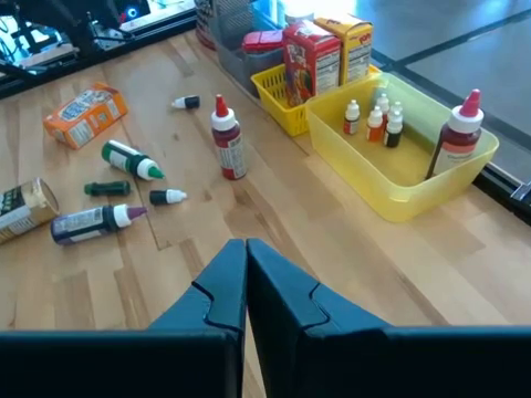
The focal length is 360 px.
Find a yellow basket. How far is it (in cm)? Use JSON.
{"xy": [389, 189], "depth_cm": 35.3}
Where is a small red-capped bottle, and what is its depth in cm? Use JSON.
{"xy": [460, 132], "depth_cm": 34.8}
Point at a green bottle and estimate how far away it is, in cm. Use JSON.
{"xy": [124, 158], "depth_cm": 50.6}
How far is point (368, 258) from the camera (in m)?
0.37
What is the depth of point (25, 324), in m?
0.39
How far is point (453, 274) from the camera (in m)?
0.34
